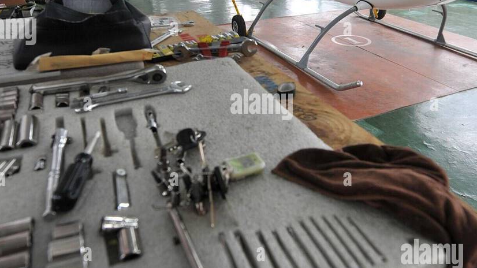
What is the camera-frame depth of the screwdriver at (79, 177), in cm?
98.9
